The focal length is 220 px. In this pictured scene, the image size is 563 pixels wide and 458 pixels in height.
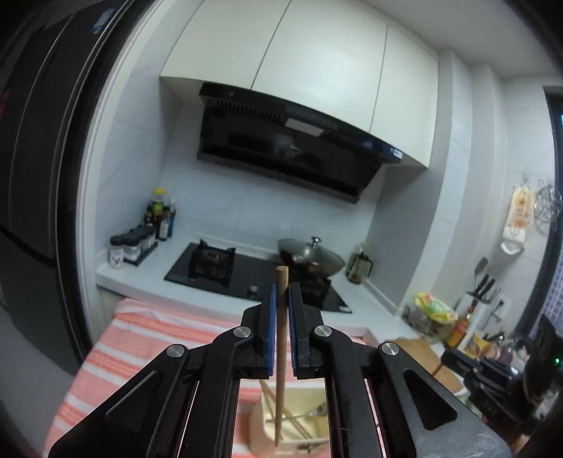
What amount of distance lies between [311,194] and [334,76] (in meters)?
0.648

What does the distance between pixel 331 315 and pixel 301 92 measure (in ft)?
2.823

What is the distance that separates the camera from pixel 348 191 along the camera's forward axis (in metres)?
1.115

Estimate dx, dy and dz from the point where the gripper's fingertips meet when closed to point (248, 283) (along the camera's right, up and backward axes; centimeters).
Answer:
(-12.3, -16.9, -72.5)

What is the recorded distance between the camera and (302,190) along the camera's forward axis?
1173mm

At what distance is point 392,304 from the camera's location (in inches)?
36.02

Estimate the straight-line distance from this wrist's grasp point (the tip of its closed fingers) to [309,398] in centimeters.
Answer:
38.6

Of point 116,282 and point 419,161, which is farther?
point 419,161

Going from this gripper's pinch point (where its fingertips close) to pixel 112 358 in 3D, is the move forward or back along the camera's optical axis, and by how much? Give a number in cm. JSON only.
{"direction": "forward", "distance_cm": 21.0}

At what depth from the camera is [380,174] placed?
1.215 m

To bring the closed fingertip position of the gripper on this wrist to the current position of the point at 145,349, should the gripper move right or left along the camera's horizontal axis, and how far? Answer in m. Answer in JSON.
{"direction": "left", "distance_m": 0.344}

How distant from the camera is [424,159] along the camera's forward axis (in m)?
0.834

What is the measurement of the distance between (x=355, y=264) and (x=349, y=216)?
0.289m

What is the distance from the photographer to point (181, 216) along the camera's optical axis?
1103 mm

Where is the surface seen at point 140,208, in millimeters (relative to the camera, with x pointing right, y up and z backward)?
(-641, 115, -854)

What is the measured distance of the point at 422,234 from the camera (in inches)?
33.23

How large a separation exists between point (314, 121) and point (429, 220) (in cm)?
66.1

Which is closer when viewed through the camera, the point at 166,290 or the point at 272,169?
the point at 166,290

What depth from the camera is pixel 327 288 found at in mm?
953

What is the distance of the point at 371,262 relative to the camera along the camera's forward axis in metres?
1.165

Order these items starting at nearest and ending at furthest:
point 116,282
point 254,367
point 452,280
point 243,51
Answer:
point 254,367 < point 116,282 < point 243,51 < point 452,280

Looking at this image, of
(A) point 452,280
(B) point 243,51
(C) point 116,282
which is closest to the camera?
(C) point 116,282

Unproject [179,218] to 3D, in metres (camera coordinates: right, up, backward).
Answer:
(-0.551, 0.080, -1.103)

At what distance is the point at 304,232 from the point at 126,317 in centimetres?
98.7

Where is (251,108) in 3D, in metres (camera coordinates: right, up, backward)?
(-0.109, 0.477, -0.732)

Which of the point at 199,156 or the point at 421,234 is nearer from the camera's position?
the point at 421,234

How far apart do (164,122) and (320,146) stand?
0.747m
